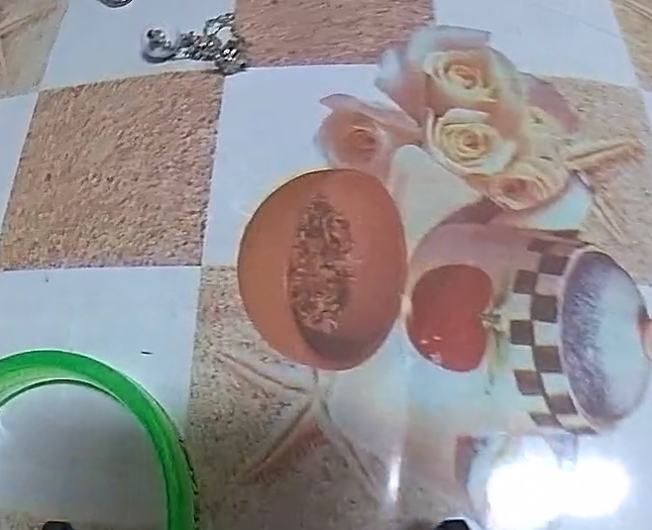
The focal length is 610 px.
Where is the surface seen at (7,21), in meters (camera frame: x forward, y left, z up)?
(0.202, 0.118, 0.101)

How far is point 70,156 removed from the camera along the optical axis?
0.171 meters

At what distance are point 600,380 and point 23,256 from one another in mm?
157

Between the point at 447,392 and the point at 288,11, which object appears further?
the point at 288,11

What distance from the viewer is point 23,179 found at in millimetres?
169

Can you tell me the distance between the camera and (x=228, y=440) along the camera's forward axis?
0.444 feet

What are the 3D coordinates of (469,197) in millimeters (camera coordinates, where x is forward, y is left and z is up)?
(157, -38, 18)

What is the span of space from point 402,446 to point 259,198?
0.239 ft

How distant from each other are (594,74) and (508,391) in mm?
106

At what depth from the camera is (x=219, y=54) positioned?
0.181 metres

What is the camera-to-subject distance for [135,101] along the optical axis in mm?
177

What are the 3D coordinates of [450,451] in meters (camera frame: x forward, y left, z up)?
(0.132, -0.029, -0.041)

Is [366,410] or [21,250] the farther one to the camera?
[21,250]

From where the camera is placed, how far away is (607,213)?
0.503 feet

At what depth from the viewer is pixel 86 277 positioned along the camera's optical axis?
6.07 inches

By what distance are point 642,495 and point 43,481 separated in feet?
0.487

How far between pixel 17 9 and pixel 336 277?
0.557 ft

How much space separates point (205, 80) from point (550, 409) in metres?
0.133

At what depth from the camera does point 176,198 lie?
0.162m

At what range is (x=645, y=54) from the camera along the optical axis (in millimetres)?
176

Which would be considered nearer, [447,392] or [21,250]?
[447,392]

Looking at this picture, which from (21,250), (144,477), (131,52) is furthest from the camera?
(131,52)

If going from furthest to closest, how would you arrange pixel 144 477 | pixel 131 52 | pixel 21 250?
pixel 131 52, pixel 21 250, pixel 144 477
